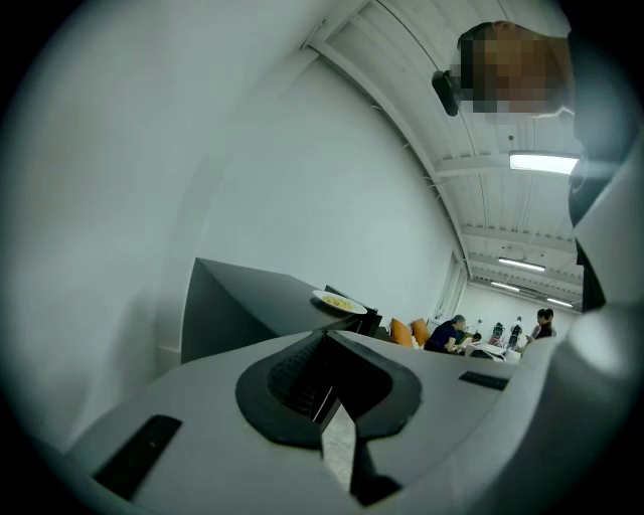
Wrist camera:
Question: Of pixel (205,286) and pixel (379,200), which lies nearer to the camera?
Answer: I'd say pixel (205,286).

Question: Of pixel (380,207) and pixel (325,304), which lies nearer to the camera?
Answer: I'd say pixel (325,304).

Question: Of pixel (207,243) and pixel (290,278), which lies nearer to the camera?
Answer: I'd say pixel (290,278).

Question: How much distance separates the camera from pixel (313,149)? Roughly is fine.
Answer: I'd say 88 cm.

